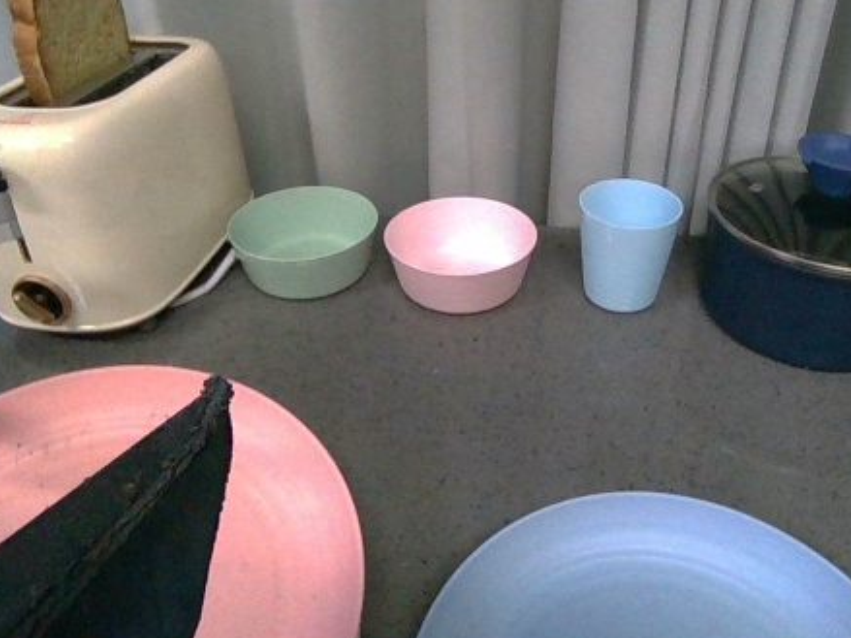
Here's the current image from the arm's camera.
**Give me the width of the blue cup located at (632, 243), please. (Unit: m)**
About 0.07 metres.

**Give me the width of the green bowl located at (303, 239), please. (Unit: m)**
About 0.11 metres.

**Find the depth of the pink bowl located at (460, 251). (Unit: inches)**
About 25 inches.

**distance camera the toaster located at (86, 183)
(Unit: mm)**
About 478 millimetres.

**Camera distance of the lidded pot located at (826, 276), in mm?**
About 480 millimetres.

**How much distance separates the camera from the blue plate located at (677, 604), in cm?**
About 37 centimetres.

